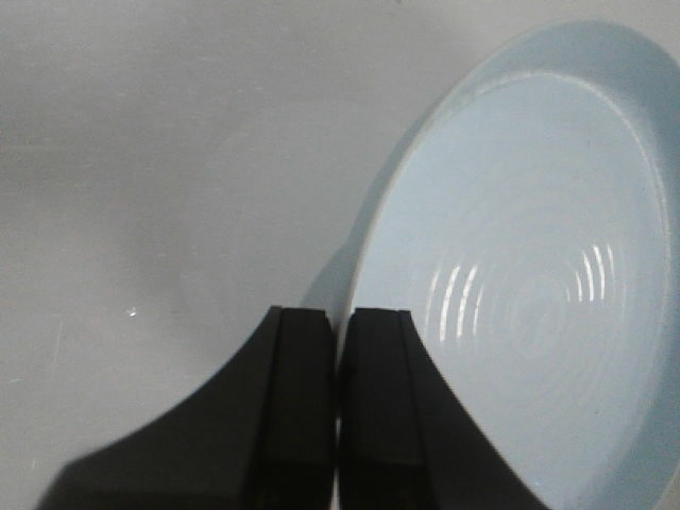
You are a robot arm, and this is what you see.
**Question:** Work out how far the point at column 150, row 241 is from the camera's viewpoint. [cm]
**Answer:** 19.0 cm.

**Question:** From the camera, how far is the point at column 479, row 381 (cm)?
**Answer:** 16.1 cm.

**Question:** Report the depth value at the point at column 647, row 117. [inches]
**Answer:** 7.2 in.

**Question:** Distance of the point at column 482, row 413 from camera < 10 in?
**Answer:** Yes.

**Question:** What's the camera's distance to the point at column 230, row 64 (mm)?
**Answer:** 197 mm.

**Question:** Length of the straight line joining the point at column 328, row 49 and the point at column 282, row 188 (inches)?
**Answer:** 2.4 in.

